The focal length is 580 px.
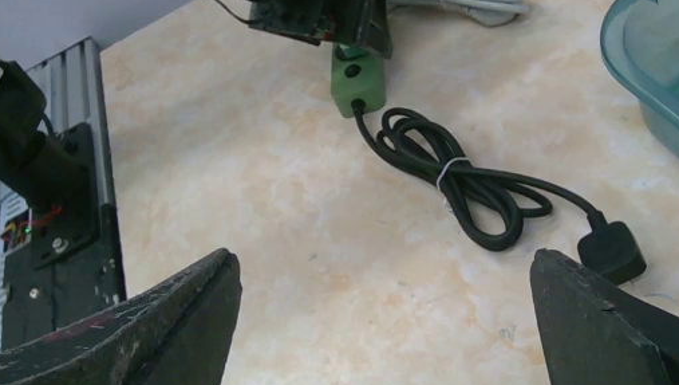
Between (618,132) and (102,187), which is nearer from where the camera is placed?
(618,132)

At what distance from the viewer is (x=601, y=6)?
20.44 inches

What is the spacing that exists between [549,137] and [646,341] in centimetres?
40.0

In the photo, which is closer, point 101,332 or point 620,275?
point 101,332

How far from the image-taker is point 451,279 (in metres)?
0.42

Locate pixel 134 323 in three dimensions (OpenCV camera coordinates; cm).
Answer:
(-3.2, 2.1, 9.7)

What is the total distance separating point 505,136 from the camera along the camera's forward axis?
1.553ft

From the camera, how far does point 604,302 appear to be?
0.10m

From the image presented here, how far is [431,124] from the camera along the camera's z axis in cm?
46.8

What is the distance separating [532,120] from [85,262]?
434 mm

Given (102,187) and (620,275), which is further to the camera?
(102,187)

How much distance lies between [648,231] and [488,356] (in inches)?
5.51

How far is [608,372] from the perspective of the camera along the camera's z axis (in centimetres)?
9.3

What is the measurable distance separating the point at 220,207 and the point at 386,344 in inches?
8.94

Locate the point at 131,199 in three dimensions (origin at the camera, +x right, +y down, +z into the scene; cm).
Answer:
(-20.9, 0.6, 61.6)

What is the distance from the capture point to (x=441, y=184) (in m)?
0.44

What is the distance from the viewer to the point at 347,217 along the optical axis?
0.49 metres

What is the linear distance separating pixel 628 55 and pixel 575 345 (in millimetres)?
326

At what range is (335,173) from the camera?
1.719 feet

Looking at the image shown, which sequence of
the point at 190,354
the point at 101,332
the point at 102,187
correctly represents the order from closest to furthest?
the point at 101,332 < the point at 190,354 < the point at 102,187

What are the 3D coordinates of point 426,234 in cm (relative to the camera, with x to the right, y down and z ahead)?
(6.9, 3.2, 44.8)

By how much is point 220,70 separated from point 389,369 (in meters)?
0.43

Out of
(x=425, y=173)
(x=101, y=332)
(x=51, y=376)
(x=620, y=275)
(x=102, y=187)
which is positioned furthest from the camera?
(x=102, y=187)
